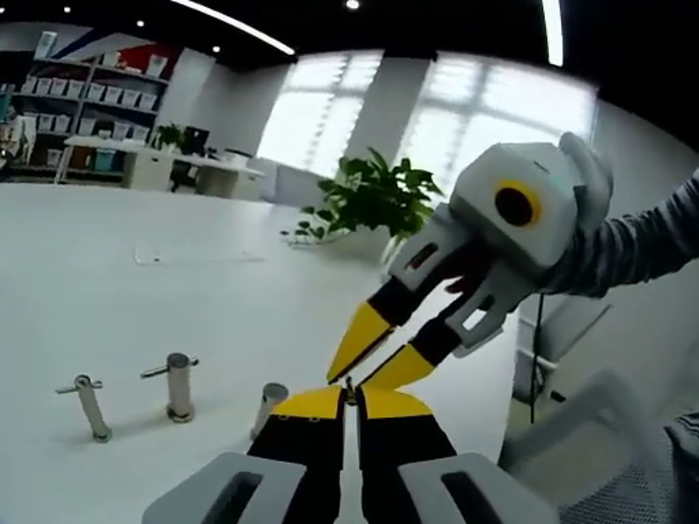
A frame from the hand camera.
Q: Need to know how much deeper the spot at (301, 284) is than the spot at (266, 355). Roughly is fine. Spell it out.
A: twenty-five centimetres
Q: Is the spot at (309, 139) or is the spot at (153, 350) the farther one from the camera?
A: the spot at (309, 139)
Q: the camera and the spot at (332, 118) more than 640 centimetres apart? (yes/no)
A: no
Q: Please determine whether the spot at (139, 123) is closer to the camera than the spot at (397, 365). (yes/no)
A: no
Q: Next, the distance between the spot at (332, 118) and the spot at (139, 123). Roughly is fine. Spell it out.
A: three hundred twenty-seven centimetres
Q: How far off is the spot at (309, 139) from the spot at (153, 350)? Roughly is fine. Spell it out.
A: three hundred seventy-seven centimetres
